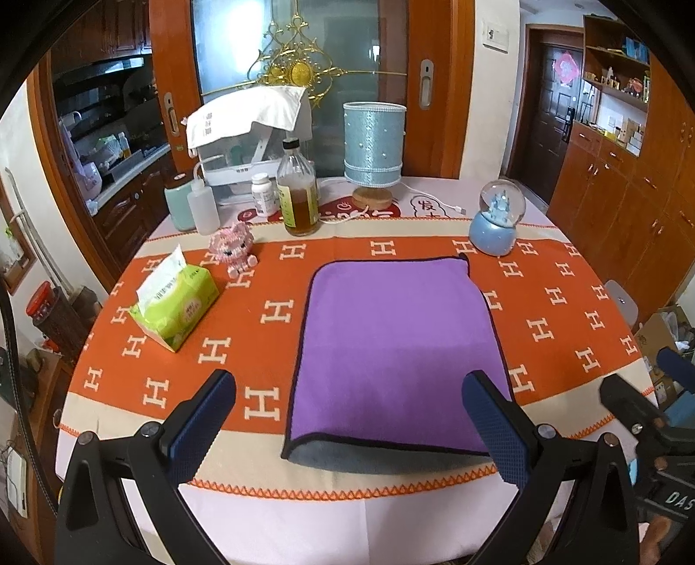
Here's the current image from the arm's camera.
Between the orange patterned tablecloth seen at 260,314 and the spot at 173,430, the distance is 35.2 centimeters.
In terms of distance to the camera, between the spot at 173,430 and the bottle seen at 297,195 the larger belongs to the bottle seen at 297,195.
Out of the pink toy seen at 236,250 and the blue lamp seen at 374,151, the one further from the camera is the blue lamp.
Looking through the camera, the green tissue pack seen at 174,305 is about 34.0 centimeters away.
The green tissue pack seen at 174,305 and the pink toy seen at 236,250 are 15.1 centimeters apart.
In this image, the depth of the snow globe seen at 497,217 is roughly 46.3 centimeters.
